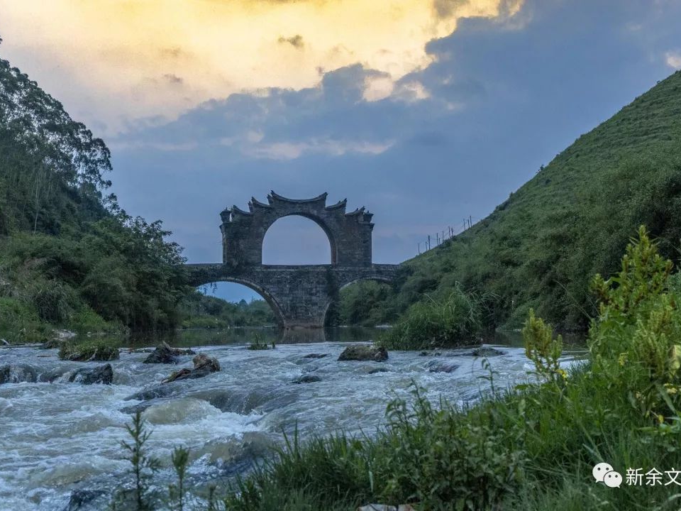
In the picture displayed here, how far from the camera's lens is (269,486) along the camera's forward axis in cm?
276

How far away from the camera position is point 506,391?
4052mm

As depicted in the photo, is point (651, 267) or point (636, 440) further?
point (651, 267)

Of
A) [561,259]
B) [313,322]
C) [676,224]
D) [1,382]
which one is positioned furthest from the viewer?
[313,322]

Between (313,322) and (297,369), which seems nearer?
(297,369)

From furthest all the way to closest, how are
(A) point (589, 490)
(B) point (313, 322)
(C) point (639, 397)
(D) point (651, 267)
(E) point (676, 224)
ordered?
1. (B) point (313, 322)
2. (E) point (676, 224)
3. (D) point (651, 267)
4. (C) point (639, 397)
5. (A) point (589, 490)

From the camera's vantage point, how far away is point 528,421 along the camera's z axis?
2969mm

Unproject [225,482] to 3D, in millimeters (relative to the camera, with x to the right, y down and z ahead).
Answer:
(-712, 1401, 3824)

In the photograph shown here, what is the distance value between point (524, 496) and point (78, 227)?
1928 inches

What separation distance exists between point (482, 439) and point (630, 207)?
14162 mm

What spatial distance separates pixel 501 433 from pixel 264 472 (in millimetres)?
1170

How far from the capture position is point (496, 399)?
3.98 meters

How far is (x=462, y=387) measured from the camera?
6.90 metres

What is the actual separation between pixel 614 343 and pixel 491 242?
89.7 feet

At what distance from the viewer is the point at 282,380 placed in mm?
8825

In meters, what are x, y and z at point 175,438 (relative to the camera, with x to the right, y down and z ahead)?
(-1.40, 1.56, 5.27)

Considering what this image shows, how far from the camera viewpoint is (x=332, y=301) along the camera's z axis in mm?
46535

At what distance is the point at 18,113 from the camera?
48836 millimetres

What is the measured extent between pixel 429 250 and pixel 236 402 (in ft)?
181

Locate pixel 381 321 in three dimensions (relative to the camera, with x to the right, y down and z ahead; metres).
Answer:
(3.00, 4.75, 44.67)

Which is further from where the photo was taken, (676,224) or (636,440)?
(676,224)

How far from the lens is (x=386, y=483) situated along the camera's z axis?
107 inches

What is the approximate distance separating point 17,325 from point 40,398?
42.6ft
